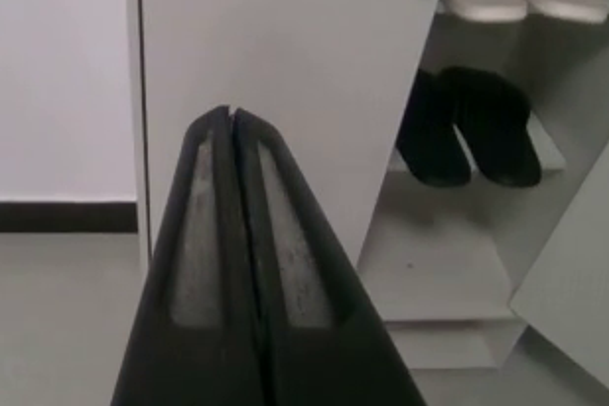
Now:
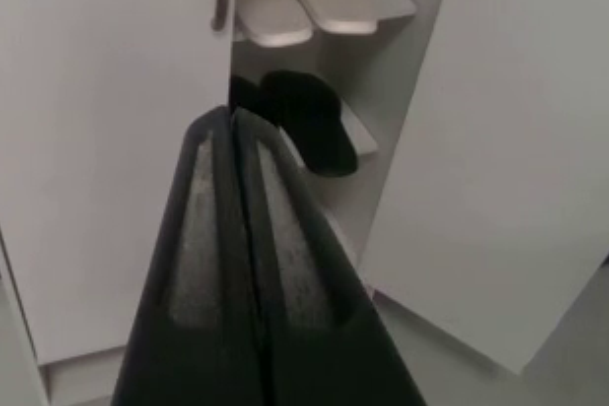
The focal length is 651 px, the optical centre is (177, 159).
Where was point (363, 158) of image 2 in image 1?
[547, 173]
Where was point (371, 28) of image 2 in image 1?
[600, 18]
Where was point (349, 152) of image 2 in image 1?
[533, 164]
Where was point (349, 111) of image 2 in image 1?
[537, 120]
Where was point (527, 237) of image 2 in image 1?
out of view
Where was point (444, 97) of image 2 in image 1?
out of view
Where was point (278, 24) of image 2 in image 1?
out of view
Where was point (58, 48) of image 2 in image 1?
out of view
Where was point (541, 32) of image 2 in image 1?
out of view
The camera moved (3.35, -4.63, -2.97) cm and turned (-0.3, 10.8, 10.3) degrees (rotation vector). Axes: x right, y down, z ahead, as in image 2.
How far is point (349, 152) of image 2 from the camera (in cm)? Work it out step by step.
Same point in image 1: (533, 164)
Lens distortion: small
Corrected for the turn = (533, 164) rotated by (0.3, -10.8, -10.3) degrees = (383, 112)
Shift in y = 112 - 152 = -40 px
Pixels from centre = 112 - 159 = -47 px
Depth = (focal length * move down - pixels from centre * move ahead) / shift = (651 * (-4.63) - (-47) * (-2.97)) / (-40) = (-3014.13 - 139.59) / (-40) = -3153.72 / (-40) = 78.8 cm
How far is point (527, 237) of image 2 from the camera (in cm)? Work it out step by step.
Same point in image 1: out of view, so can't triangulate
Depth ≈ 66.6 cm
